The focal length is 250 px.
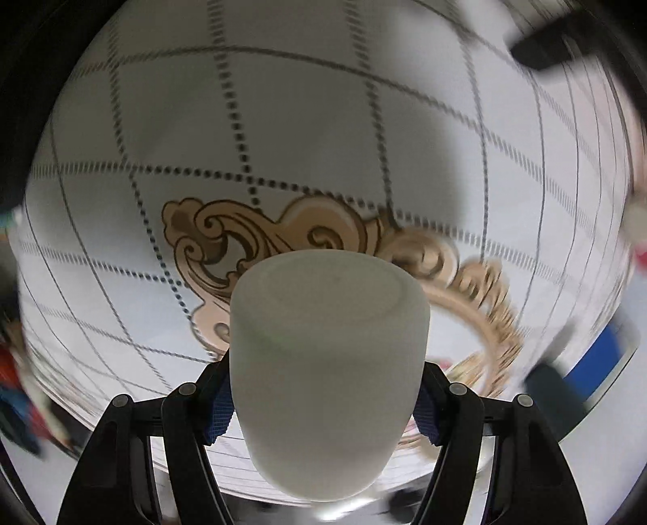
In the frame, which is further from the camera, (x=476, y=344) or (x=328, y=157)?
(x=476, y=344)

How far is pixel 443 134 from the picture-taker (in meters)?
0.108

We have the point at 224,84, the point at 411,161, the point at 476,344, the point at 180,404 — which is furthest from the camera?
the point at 476,344

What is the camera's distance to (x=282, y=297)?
76 millimetres

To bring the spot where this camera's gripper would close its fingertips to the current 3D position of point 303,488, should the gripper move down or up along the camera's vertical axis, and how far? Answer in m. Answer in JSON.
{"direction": "down", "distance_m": 0.056}

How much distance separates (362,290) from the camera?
80 mm

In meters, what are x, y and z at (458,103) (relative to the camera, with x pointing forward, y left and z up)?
(0.099, -0.077, 0.095)

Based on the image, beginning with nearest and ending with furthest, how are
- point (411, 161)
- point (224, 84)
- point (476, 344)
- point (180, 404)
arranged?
point (180, 404)
point (224, 84)
point (411, 161)
point (476, 344)

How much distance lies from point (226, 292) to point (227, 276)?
1.2 cm

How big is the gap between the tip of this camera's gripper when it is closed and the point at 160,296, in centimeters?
11.0

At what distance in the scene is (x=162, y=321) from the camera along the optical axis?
150 millimetres

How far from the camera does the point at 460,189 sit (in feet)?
0.404

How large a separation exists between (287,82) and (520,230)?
179mm

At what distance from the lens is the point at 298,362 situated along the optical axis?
0.062m

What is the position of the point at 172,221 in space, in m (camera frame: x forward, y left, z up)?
(0.119, 0.083, 0.029)

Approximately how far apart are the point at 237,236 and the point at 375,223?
0.244 ft

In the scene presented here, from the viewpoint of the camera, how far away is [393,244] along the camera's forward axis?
136 mm

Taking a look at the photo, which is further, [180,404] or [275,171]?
[275,171]

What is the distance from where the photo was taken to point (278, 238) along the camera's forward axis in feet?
0.429

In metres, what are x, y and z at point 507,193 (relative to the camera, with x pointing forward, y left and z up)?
(0.125, -0.124, 0.053)

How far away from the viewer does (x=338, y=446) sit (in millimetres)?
69

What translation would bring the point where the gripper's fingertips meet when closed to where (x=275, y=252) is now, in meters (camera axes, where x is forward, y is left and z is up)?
(0.004, 0.026, 0.048)

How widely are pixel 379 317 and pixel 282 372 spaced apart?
3.2 cm

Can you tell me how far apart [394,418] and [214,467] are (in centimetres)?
41.5

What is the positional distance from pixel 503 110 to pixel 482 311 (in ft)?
0.497

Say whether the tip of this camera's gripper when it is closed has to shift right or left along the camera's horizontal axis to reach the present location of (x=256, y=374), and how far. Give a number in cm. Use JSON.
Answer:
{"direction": "left", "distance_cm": 2.0}

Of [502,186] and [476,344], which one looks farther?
[476,344]
